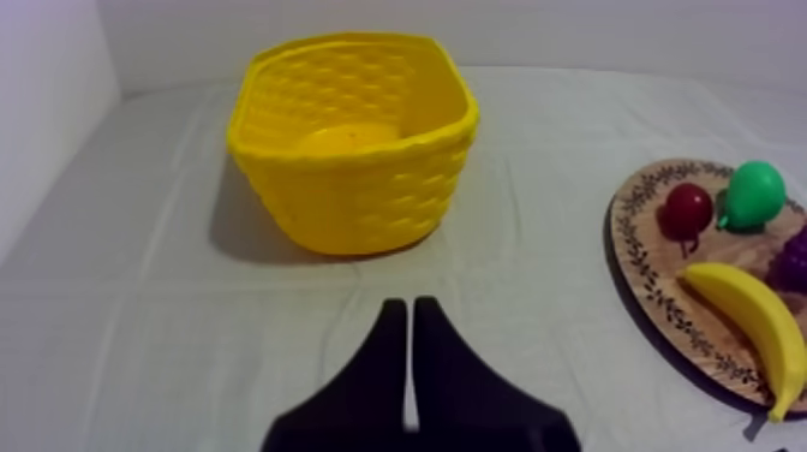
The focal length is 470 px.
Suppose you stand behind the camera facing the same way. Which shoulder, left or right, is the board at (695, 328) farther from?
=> Left.
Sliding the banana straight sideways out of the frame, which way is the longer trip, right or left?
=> Left.
